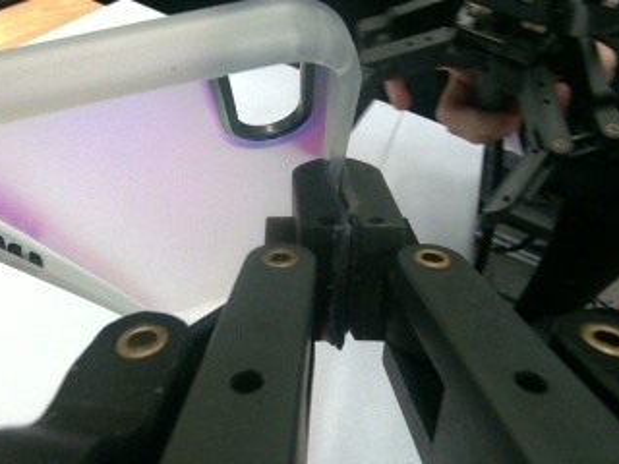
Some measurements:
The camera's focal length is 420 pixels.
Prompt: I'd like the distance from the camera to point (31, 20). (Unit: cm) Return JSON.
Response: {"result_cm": 49.9}

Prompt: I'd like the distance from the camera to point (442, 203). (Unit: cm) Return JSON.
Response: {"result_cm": 42.7}

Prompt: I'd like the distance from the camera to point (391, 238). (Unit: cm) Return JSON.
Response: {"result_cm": 8.8}

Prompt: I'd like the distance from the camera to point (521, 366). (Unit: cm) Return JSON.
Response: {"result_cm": 5.6}

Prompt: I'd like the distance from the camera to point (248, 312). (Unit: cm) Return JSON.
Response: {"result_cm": 6.6}

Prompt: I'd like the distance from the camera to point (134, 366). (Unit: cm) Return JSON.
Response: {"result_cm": 5.7}

